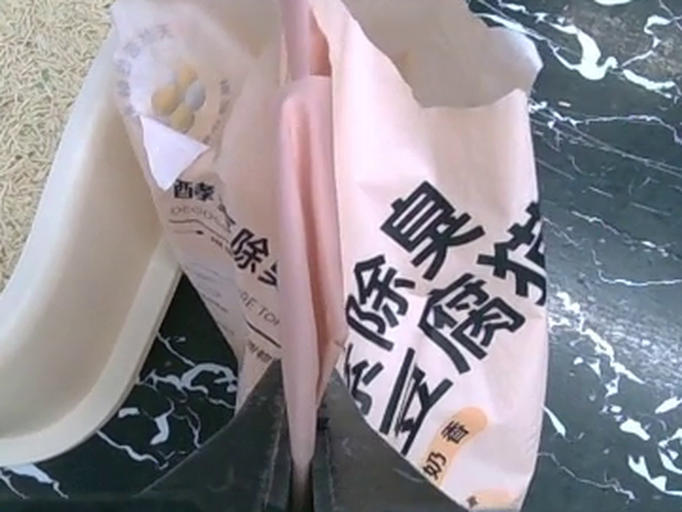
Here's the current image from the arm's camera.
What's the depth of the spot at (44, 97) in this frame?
15.1 inches.
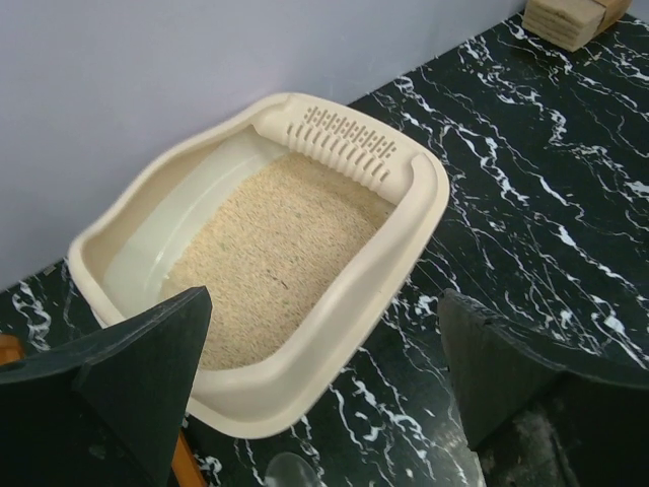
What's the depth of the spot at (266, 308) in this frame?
17.7 inches.
